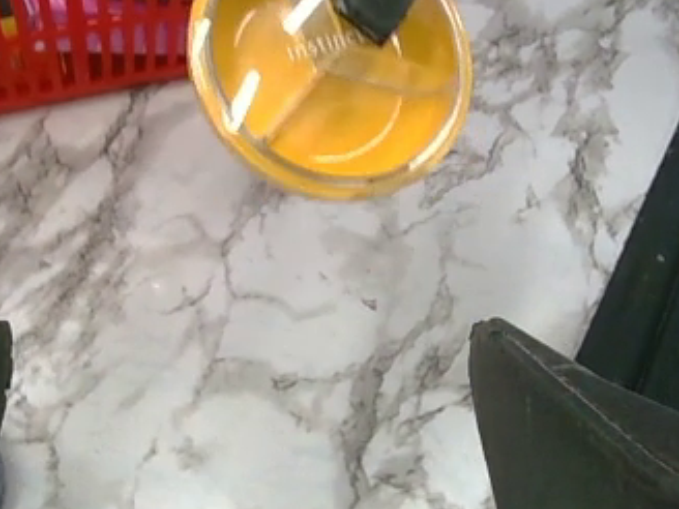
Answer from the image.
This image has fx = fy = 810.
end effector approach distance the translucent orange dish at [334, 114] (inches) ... 2.9
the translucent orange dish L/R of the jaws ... right
